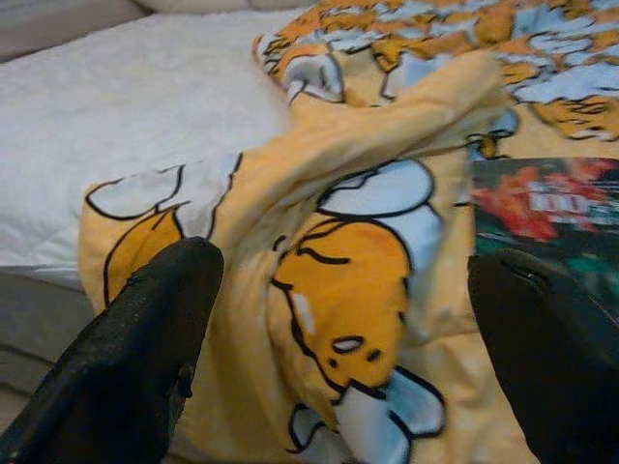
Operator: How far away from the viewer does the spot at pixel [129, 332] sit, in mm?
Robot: 61 millimetres from the camera.
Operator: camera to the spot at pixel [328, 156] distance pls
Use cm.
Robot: 35.6 centimetres or so.
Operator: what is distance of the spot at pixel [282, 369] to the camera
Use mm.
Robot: The camera is 350 millimetres from the spot at pixel [282, 369].
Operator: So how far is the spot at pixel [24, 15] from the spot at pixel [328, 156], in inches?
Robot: I get 46.5 inches.
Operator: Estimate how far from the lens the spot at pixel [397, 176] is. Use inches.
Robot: I'd estimate 14.6 inches.
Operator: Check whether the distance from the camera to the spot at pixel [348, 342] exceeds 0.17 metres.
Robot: yes
